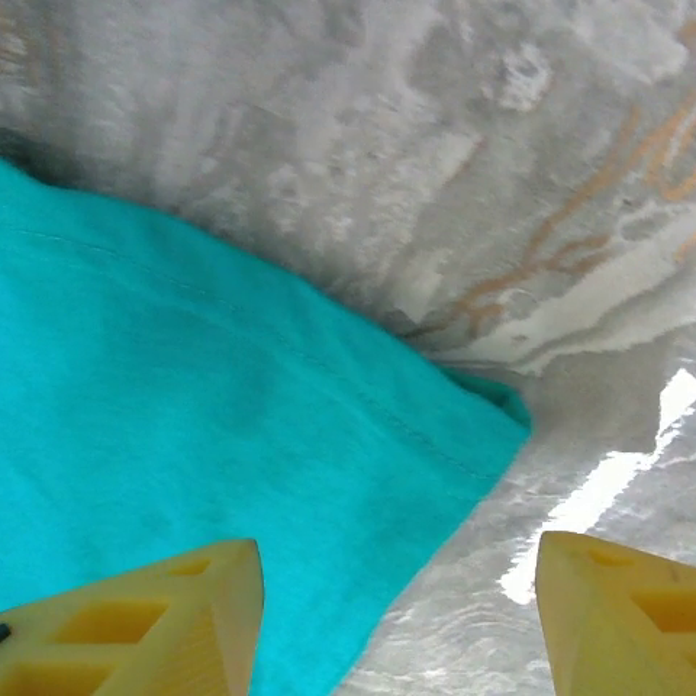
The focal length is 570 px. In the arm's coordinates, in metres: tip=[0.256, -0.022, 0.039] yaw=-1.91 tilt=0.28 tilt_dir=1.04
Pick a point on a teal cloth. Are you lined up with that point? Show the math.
Teal cloth: at (148, 395)
Going straight down, the gripper lands at: (426, 489)
Gap right in the picture ≈ -0.059 m
Gap up in the picture ≈ 0.015 m
Picture right, in the arm's axes = (cos(yaw), sin(yaw)) = (cos(-1.91), sin(-1.91)) = (-0.333, -0.943)
Picture up, in the arm's axes = (-sin(yaw), cos(yaw)) = (0.943, -0.333)
Move = gap right * picture right + gap up * picture up = -0.059 * (-0.333, -0.943) + 0.015 * (0.943, -0.333) = (0.034, 0.051) m
New position = tip + move = (0.256, -0.022) + (0.034, 0.051) = (0.290, 0.029) m
Length of the move = sqrt(0.034^2 + 0.051^2) = 0.061 m
Lined up (within 0.02 m)? 0.061 >= 0.02, so no
